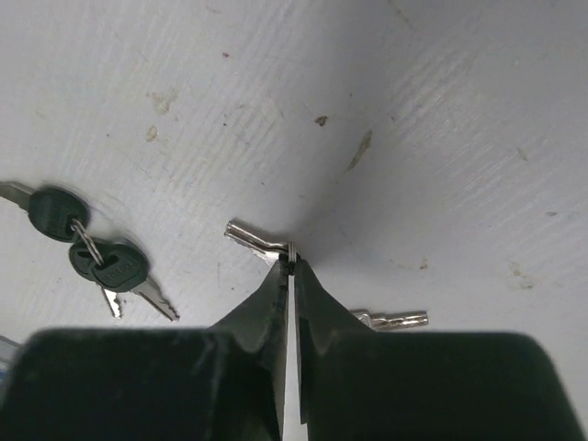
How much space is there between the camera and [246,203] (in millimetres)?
137

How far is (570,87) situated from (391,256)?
7.7cm

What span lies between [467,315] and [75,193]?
0.571ft

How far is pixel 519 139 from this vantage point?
0.109m

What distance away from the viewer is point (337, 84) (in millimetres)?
107

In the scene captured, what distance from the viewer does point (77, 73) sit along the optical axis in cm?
11.6

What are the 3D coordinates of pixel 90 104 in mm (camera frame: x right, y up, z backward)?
(-71, 41, -122)

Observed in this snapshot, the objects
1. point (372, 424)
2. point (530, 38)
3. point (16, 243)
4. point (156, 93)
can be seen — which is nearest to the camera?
point (372, 424)

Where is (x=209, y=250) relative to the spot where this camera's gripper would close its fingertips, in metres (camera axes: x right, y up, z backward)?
(-0.036, 0.006, -0.005)

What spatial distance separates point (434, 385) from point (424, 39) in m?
0.095

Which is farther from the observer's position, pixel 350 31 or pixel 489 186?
pixel 489 186

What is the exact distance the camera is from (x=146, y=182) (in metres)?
0.138

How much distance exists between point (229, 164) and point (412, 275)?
0.085 m

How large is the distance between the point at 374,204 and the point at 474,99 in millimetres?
46

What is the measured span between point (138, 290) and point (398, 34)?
14.9 centimetres

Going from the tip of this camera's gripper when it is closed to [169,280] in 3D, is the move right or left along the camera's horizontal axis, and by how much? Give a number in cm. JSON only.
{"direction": "left", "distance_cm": 5.8}

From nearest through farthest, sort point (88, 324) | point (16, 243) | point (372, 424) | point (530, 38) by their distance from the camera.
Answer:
1. point (372, 424)
2. point (530, 38)
3. point (16, 243)
4. point (88, 324)

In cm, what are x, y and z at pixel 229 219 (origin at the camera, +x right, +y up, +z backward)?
(-2.6, 0.2, -14.3)

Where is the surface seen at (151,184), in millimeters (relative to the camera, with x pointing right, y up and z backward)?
(-56, 15, -138)

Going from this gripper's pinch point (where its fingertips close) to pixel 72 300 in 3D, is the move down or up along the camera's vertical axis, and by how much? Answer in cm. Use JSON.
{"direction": "down", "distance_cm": 2.4}

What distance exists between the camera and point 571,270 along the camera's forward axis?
0.135 m

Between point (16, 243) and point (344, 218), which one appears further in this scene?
point (16, 243)

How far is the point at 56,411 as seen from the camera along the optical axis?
30 millimetres

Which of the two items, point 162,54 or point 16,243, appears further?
point 16,243

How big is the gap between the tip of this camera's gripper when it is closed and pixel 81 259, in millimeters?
96

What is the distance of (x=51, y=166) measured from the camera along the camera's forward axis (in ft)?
0.458

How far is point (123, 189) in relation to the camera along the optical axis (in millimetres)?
141
